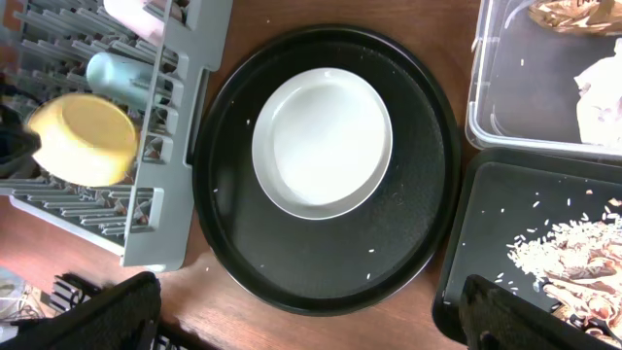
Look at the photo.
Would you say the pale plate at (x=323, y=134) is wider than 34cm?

no

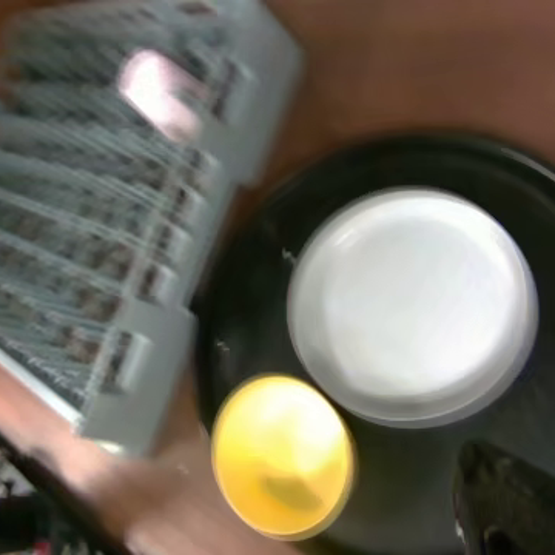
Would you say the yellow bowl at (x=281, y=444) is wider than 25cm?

no

